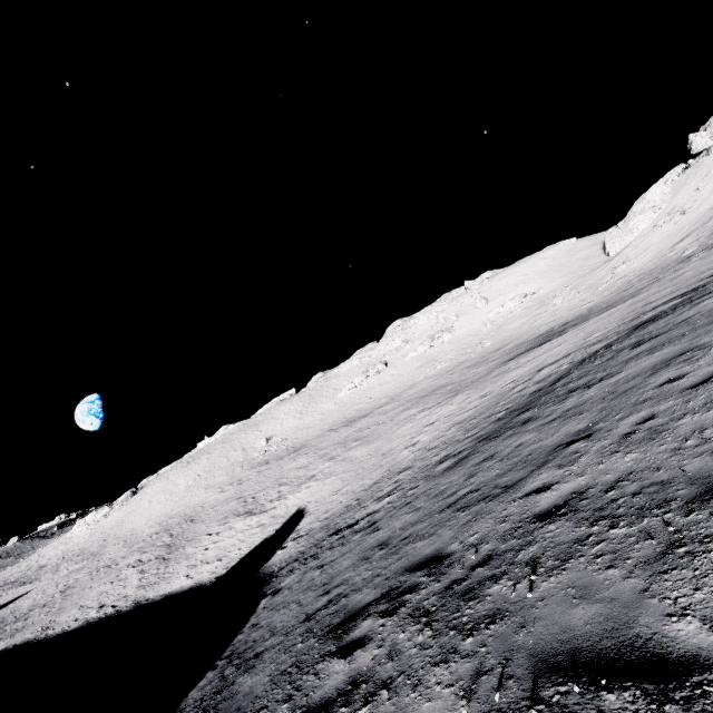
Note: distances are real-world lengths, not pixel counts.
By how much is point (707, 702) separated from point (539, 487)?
4623mm

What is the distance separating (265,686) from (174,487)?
70.9 metres

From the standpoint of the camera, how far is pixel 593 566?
3783mm

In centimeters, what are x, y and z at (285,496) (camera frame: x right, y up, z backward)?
(-732, -1447, -3691)

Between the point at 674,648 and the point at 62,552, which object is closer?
the point at 674,648

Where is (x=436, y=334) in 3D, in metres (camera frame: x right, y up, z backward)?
(16.79, 4.58, -75.12)

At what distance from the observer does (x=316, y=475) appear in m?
37.9

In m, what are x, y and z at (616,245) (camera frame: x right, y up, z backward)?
(41.16, 17.54, -56.41)

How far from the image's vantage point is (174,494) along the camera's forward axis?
208 ft

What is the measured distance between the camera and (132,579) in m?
33.7

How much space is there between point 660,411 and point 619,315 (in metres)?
19.8

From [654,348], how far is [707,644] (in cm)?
1151

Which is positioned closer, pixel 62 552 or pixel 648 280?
pixel 648 280

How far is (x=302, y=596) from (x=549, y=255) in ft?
272

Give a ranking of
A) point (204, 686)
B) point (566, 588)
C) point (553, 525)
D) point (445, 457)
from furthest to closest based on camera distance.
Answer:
point (445, 457)
point (204, 686)
point (553, 525)
point (566, 588)

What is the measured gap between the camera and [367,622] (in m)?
5.73

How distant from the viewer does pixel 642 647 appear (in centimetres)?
264

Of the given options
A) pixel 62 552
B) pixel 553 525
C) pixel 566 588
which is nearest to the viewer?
pixel 566 588

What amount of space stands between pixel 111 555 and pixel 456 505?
5808 centimetres

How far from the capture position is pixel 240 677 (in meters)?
7.15

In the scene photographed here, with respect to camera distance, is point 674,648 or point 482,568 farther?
point 482,568

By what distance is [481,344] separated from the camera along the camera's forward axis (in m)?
59.0

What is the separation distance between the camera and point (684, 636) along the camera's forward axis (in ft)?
8.39
